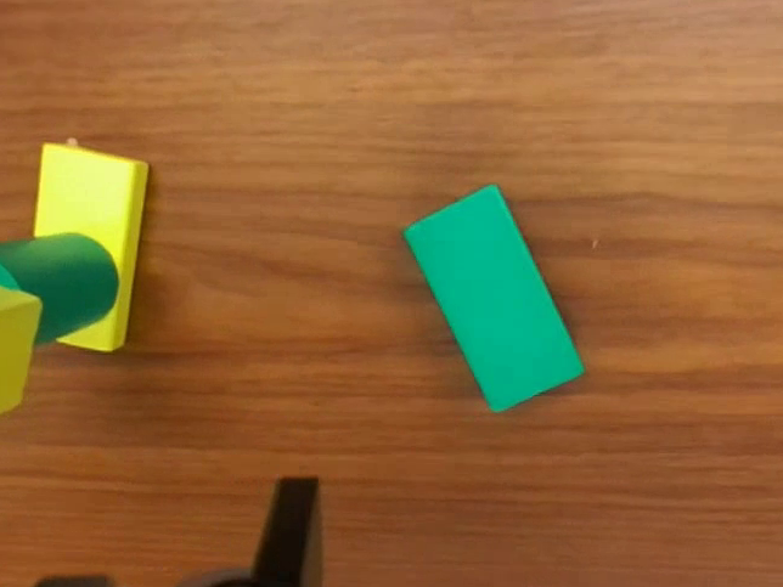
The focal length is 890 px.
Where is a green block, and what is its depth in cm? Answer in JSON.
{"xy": [467, 243], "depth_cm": 24.6}
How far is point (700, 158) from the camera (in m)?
0.26
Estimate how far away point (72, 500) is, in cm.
30.8
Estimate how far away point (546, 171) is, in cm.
27.0
